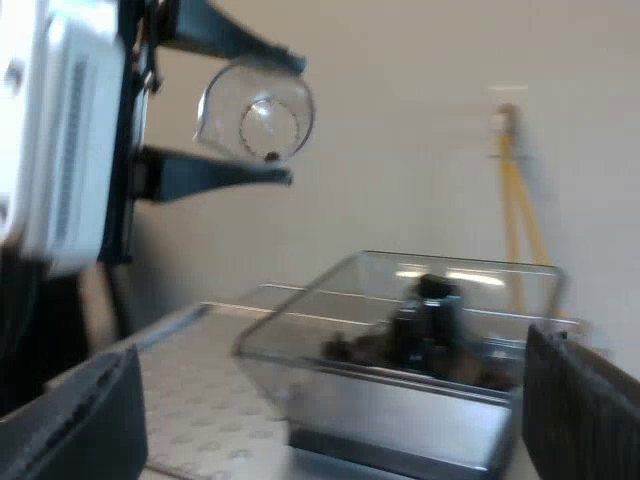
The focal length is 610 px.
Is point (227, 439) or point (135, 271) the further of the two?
point (135, 271)

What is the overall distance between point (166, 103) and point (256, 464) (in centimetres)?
115.5

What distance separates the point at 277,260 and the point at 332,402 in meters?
1.088

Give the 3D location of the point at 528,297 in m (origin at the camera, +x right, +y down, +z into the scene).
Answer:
(0.127, 0.029, 0.389)

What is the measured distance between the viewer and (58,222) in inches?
8.40

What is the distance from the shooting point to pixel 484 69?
3.406 feet

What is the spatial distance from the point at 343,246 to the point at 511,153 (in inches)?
15.31

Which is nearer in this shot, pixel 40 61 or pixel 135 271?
pixel 40 61

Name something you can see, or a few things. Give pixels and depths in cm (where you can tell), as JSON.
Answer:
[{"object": "black knob", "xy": [425, 320], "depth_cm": 32.0}, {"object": "yellow strip", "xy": [519, 190], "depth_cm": 106.9}, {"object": "hopper", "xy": [400, 300]}, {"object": "glass", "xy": [258, 115]}]

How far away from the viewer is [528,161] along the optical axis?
105.6 centimetres

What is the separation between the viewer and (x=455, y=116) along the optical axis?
3.555 feet

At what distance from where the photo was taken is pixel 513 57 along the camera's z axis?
1.015m

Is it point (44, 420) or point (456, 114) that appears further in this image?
point (456, 114)

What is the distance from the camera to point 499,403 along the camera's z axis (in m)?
0.240

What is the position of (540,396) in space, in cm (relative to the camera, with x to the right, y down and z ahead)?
(3.5, 2.4, 10.2)

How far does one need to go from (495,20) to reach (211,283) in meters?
0.846

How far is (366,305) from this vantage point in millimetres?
388

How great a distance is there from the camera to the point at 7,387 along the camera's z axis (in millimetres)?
1214
